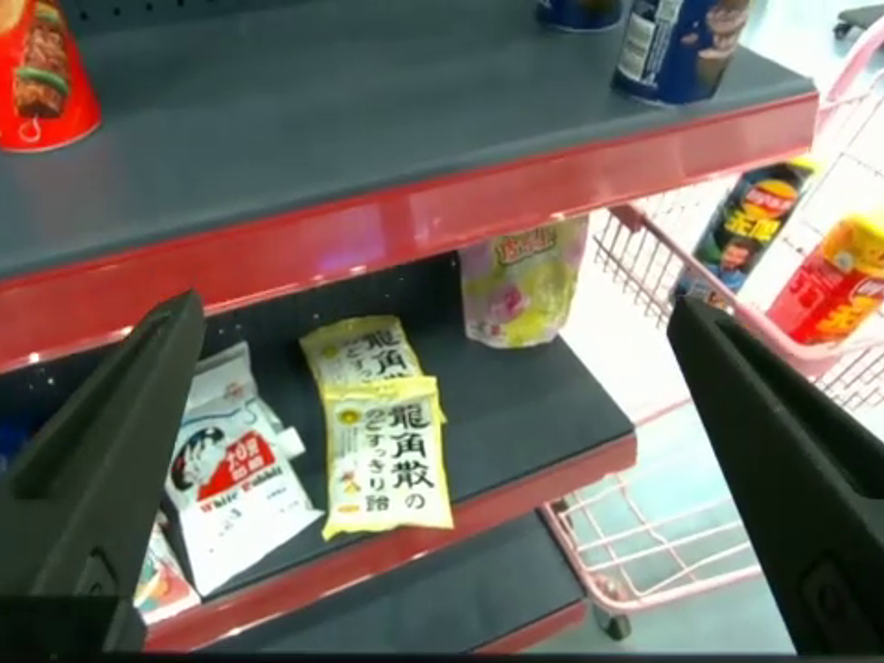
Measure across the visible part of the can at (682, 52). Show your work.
Physical size ≈ 6.5 cm
Edge pixels: (621, 52), (733, 52)
Size in the image = 733 - 621 = 112 px
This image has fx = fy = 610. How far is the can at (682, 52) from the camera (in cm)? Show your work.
Distance from the camera = focal length * physical size / size in the image = 610 * 6.5 / 112 = 35.4 cm
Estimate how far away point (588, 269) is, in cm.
81.0
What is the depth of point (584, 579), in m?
0.965
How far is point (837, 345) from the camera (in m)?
0.507
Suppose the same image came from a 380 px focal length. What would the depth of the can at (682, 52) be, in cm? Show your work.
Distance from the camera = focal length * physical size / size in the image = 380 * 6.5 / 112 = 22.1 cm
